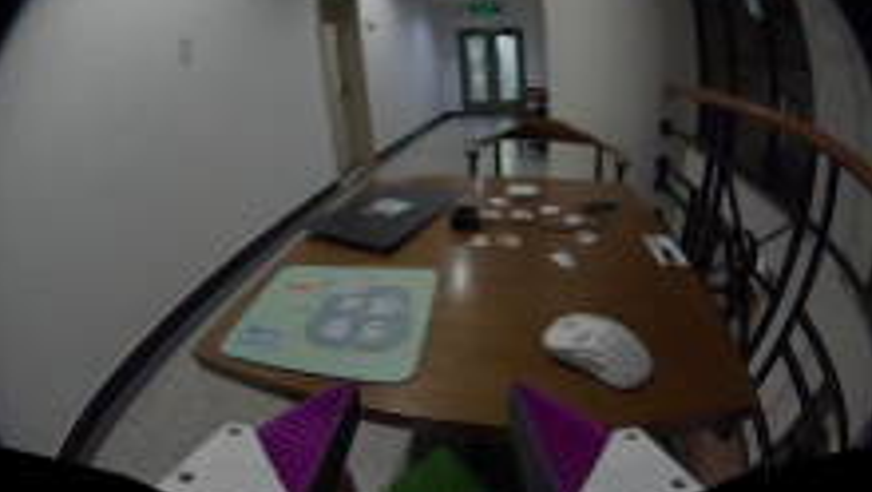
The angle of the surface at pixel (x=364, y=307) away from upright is 89°.
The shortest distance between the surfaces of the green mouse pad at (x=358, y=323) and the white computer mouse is 132 mm.
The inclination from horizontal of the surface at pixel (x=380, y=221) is 2°.
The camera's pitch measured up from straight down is 62°.
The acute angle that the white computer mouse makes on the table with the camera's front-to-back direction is 46°.
